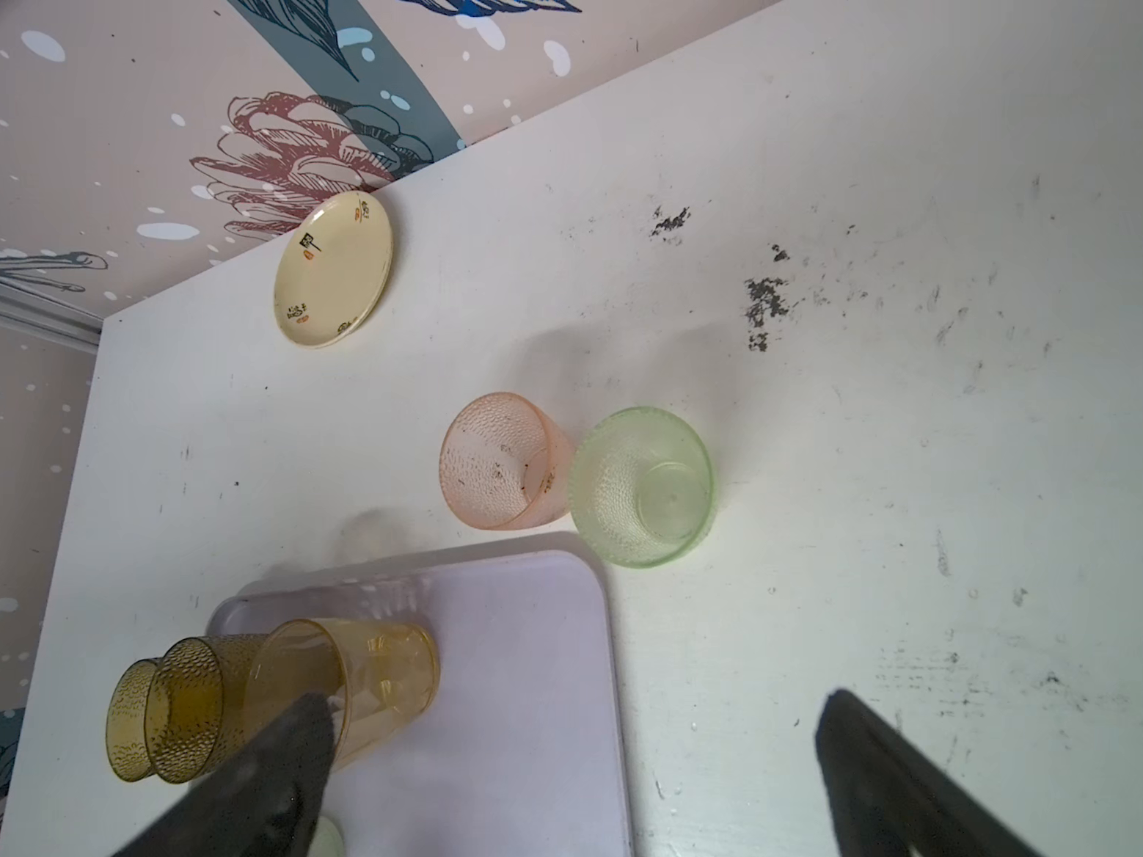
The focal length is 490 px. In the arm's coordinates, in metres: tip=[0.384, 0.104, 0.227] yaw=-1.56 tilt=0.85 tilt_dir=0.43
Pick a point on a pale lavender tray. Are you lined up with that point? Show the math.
Pale lavender tray: at (493, 793)
Spot straight below the gripper: (736, 638)
Gap right in the picture ≈ -0.157 m
Gap up in the picture ≈ -0.092 m
Picture right, in the arm's axes = (cos(yaw), sin(yaw)) = (cos(-1.56), sin(-1.56)) = (0.011, -1.000)
Picture up, in the arm's axes = (-sin(yaw), cos(yaw)) = (1.000, 0.011)
Move = gap right × picture right + gap up × picture up = -0.157 × (0.011, -1.000) + (-0.092) × (1.000, 0.011) = (-0.094, 0.156) m
New position = tip + move = (0.384, 0.104) + (-0.094, 0.156) = (0.290, 0.260) m
Distance to move = √((-0.094)² + 0.156²) = 0.182 m
Lined up (within 0.02 m)? 0.182 ≥ 0.02, so no
